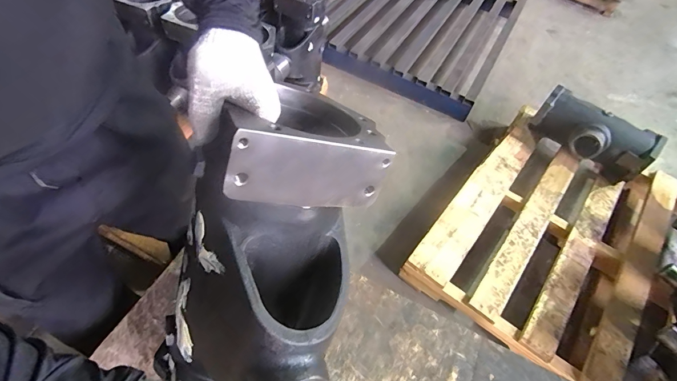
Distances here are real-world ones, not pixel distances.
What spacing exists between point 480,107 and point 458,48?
333 mm

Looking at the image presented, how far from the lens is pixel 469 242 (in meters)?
1.22

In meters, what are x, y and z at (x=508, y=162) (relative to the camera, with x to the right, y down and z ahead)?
(0.662, -0.109, 1.440)

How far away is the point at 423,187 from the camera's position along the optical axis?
152.9cm

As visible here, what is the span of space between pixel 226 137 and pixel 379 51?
5.728 feet

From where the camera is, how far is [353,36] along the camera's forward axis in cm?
198.7

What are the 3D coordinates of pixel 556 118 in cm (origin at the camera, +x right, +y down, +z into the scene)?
(83.6, -27.6, 142.2)

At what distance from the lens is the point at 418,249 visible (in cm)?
120.8

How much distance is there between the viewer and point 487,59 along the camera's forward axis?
1886 millimetres

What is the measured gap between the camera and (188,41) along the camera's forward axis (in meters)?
1.16

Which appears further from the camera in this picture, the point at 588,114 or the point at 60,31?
the point at 588,114

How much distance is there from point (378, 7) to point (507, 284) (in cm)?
185.0

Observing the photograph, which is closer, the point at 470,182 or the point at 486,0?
the point at 470,182

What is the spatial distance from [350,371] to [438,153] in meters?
1.19

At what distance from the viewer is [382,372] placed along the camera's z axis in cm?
61.4

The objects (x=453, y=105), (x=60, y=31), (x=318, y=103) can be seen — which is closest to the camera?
(x=60, y=31)

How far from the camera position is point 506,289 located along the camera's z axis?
3.702ft

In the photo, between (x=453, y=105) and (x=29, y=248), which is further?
(x=453, y=105)

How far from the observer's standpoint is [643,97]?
1879 mm

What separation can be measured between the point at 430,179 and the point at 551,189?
1.466 ft

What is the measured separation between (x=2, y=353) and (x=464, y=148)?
162.3 cm

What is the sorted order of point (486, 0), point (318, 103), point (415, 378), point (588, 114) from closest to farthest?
point (318, 103) < point (415, 378) < point (588, 114) < point (486, 0)

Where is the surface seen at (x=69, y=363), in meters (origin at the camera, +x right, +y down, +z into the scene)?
(-0.191, 0.123, 0.253)
